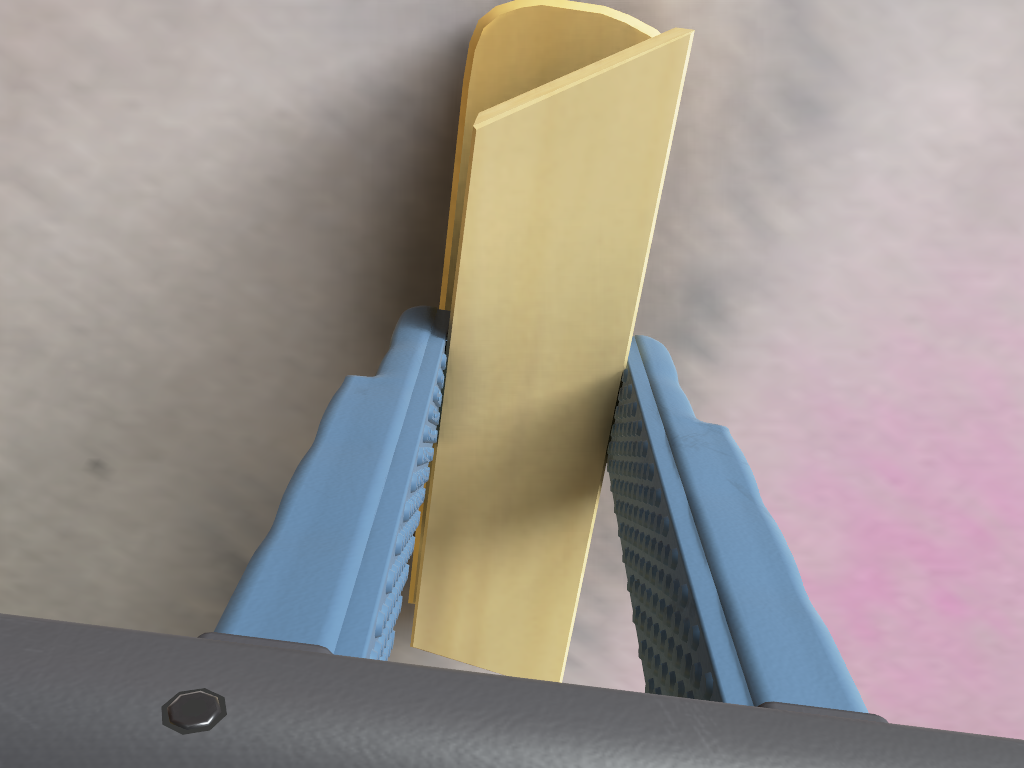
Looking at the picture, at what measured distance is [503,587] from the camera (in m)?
0.207

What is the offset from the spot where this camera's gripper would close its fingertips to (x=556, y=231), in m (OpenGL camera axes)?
(0.005, 0.026, 0.033)

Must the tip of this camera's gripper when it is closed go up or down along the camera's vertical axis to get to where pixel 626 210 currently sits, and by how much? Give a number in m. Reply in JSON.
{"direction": "up", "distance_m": 0.030}

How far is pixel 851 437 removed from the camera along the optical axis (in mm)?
259

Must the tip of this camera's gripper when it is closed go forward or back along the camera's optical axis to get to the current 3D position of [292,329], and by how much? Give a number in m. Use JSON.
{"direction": "forward", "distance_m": 0.042}

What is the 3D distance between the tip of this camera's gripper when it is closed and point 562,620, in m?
0.058

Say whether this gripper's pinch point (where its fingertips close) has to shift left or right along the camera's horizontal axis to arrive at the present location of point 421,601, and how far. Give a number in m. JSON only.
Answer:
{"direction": "left", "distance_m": 0.025}

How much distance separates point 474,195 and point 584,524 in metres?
0.076

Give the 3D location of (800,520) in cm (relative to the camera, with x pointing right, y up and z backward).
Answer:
(8.6, -4.1, -27.0)

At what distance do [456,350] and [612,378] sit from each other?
0.107 feet

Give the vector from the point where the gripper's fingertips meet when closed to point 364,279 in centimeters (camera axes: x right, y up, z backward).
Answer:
(-4.3, 2.5, -3.6)

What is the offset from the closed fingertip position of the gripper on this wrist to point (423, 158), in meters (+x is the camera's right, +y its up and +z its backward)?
(-0.026, 0.054, -0.024)

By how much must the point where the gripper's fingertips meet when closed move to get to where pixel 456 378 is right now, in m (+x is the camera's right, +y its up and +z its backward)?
(-0.015, -0.002, 0.021)

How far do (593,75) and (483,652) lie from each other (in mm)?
131

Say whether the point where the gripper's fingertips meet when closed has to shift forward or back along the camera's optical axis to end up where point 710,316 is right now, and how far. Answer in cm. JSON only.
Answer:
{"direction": "forward", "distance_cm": 3.8}

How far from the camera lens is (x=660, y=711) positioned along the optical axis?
77 mm

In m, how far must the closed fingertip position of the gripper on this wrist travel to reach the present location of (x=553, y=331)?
0.027

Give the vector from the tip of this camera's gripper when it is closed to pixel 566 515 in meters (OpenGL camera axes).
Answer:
(0.008, -0.032, 0.009)

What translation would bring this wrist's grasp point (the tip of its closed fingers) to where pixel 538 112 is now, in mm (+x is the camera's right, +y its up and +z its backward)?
(1, 47, 41)

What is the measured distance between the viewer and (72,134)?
231 millimetres
